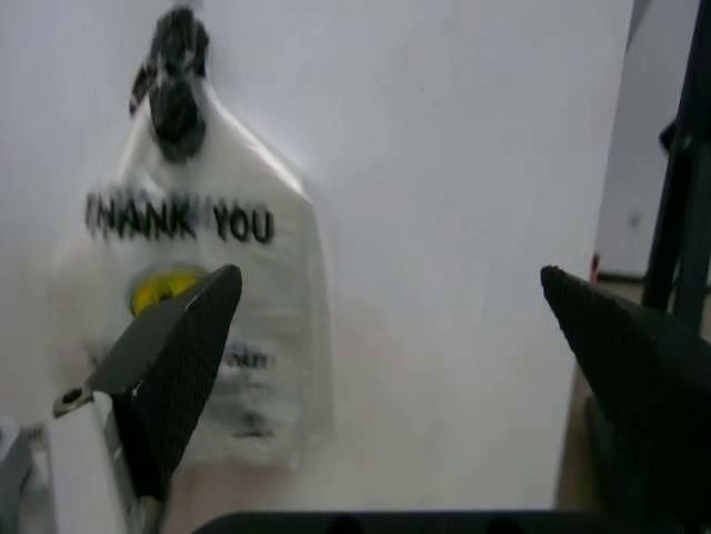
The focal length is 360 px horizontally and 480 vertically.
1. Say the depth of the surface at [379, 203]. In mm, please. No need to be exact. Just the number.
442
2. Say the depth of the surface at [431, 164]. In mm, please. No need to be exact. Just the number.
431
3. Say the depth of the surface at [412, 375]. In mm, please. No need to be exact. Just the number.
472
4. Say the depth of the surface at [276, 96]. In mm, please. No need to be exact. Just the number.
433
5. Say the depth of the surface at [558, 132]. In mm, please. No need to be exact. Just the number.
414
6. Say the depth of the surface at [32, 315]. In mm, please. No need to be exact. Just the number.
505
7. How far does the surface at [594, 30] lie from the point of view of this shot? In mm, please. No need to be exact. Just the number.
396
